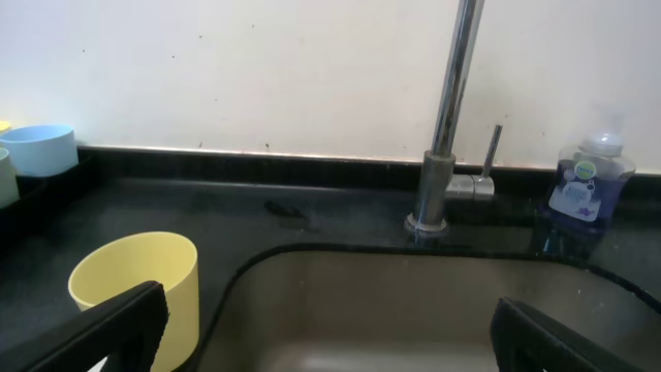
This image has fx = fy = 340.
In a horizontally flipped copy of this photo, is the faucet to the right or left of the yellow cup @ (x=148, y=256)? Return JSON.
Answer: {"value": "left"}
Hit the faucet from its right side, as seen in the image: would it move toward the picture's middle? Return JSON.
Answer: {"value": "yes"}
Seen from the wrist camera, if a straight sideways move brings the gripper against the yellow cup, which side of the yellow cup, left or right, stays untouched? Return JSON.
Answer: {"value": "left"}
